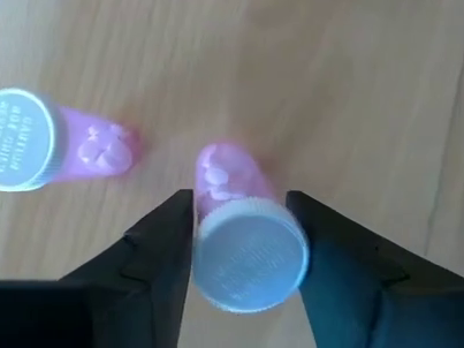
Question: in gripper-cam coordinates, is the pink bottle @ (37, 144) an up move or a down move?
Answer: up

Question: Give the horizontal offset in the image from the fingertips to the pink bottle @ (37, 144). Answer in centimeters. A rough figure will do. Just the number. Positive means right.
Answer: -5

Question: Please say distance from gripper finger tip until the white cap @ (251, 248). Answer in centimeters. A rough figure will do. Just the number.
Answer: 3

